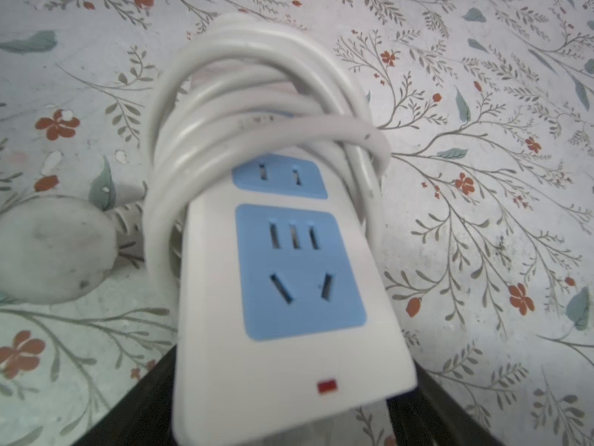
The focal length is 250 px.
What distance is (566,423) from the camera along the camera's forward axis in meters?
0.154

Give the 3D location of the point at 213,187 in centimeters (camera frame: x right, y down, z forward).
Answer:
(-2.5, -1.0, 7.4)

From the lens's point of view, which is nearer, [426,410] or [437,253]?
[426,410]

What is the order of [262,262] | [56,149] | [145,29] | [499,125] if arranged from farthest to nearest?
[499,125] → [145,29] → [56,149] → [262,262]

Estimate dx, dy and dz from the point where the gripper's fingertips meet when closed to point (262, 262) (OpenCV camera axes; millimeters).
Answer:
(-7, -39, -28)

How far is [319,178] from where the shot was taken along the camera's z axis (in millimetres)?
90

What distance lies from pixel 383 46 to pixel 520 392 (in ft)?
0.781

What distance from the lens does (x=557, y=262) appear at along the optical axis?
0.187 metres

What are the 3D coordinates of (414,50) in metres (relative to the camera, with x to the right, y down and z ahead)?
(0.098, -0.135, 0.210)

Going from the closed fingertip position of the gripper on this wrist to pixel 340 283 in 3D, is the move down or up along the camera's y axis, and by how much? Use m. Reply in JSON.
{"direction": "up", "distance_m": 0.033}

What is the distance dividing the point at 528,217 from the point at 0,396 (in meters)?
0.308

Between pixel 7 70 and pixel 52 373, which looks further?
pixel 7 70

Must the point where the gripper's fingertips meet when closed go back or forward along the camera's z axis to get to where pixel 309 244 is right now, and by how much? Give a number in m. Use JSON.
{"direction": "back", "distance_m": 0.020}

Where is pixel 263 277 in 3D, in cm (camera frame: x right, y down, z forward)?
(-0.9, 1.3, 6.7)

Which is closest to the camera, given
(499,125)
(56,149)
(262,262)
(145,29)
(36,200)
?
(262,262)

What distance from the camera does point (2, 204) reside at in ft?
0.343

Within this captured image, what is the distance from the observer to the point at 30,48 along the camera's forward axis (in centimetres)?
12.5

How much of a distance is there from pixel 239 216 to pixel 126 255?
0.076 metres

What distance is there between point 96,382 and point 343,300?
0.106 metres

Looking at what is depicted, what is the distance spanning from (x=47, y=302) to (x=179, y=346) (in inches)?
3.16

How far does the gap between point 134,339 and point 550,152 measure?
326 mm

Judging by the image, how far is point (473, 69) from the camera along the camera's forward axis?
0.225 m

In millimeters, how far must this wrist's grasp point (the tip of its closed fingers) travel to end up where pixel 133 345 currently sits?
68

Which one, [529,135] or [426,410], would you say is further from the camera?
[529,135]

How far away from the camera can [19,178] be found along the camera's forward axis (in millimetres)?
109

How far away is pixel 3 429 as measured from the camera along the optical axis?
0.088 m

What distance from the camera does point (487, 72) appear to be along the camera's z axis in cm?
22.9
